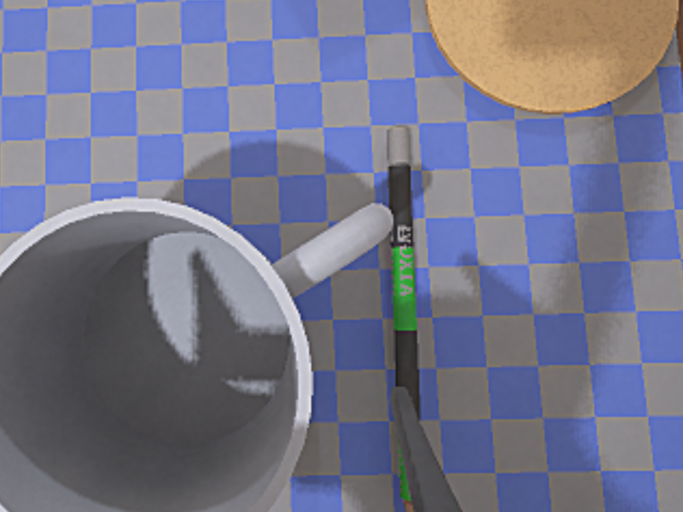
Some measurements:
Prompt: How far away does the pen at (403,284) sit from the point where this was shot?
Response: Looks like 242 millimeters.

Prompt: I'm wondering how far the mug at (141,381) is from the pen at (403,284).
Response: About 101 millimeters, straight-line.

Prompt: Distance of the mug at (141,381) from the lens?
Response: Around 236 millimeters.

Prompt: distance camera the surface at (150,27)
Response: Roughly 241 millimeters from the viewpoint.

